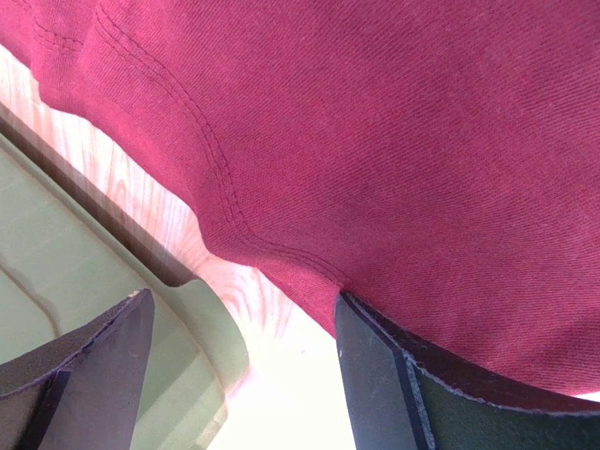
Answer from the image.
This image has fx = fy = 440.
- Check: the red cloth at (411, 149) lies to the left of the end effector?
- No.
- Distance of the red cloth from the lens?
- ~0.103 m.
